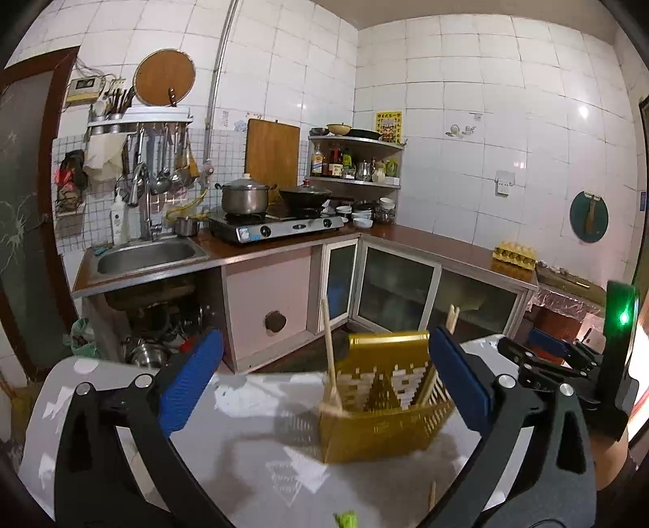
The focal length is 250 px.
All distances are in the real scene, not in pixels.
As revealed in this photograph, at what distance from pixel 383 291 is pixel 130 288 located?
55.17 inches

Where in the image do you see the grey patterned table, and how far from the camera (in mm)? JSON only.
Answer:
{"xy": [252, 467], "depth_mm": 227}

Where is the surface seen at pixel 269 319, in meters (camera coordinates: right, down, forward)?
(-0.290, 0.319, 1.290)

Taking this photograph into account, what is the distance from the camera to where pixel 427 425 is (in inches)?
9.26

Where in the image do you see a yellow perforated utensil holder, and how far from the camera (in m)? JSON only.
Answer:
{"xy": [381, 402], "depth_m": 0.284}

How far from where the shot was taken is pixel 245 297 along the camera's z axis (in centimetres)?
113.3

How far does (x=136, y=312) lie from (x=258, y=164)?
1.200 meters

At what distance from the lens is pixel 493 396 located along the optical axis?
2.38 inches

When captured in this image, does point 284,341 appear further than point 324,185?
No

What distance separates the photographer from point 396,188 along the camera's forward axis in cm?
191.4

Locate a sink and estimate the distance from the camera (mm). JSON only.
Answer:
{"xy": [146, 256], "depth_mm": 872}

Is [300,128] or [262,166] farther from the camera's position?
[300,128]

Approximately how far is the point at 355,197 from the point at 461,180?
0.928 m

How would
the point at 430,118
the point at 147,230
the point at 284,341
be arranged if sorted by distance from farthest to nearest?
the point at 430,118 → the point at 284,341 → the point at 147,230

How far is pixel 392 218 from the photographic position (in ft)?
6.463

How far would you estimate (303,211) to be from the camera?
4.765 ft

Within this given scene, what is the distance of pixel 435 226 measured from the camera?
1.781 meters

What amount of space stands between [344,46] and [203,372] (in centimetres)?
259.1

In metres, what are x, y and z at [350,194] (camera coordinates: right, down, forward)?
(0.229, -0.566, 2.145)

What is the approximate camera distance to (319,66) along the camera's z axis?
1613 mm
